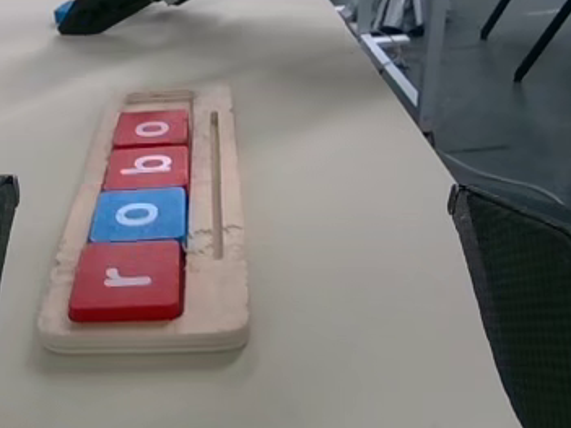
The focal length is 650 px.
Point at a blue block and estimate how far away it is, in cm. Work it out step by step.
Location: (129, 215)
Edge pixels: (95, 214), (186, 214)
Size in the image = 186 - 95 = 91 px
Physical size ≈ 3.1 cm
Depth = focal length · physical size / size in the image = 650 · 3.1 / 91 = 22.1 cm
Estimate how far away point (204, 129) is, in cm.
28.2
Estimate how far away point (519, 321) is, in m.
0.081
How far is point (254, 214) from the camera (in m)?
0.233
